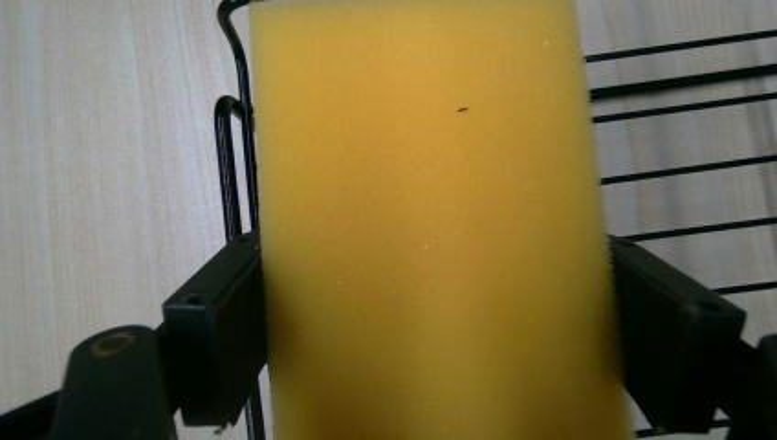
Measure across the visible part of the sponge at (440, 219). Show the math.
Real size ≈ 6.5 cm
Edge pixels: (260, 229), (599, 212)
Size in pixels = sqrt((599 - 260)^2 + (229 - 212)^2) = 339 px
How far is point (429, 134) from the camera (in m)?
0.069
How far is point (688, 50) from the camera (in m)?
0.147
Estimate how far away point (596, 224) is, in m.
0.075
